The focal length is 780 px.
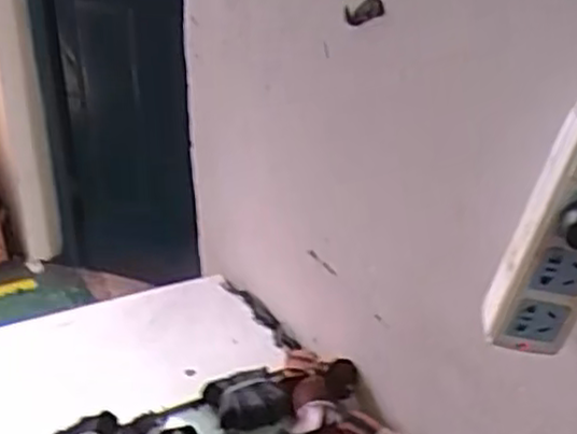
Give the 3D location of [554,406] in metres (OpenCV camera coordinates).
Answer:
(0.197, 0.140, 0.565)

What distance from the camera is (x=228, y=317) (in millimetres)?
958

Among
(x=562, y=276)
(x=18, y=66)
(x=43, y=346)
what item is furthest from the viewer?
(x=18, y=66)

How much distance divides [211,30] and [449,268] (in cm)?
44.8

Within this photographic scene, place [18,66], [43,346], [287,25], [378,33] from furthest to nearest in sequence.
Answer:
[18,66]
[43,346]
[287,25]
[378,33]

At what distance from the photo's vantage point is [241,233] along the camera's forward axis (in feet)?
3.58

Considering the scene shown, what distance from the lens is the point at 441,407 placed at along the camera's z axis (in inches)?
27.28

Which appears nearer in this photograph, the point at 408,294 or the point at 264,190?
the point at 408,294

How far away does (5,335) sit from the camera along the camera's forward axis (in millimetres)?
898

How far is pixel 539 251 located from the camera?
1.508 ft

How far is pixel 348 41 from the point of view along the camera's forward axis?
714mm

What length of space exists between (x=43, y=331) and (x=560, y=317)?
0.63 m

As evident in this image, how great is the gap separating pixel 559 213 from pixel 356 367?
0.39 meters

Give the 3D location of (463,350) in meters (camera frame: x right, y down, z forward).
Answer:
(0.152, 0.116, 0.668)

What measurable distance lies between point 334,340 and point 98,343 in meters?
0.27

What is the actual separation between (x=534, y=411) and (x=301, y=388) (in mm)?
262

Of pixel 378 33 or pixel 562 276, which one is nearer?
pixel 562 276

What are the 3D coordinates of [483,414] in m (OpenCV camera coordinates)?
(0.163, 0.165, 0.642)

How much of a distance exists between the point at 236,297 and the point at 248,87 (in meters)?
0.26

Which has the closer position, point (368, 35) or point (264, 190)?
point (368, 35)

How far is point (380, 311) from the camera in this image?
0.74m

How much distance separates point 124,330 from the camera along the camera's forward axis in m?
0.92

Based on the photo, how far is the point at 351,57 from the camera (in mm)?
726
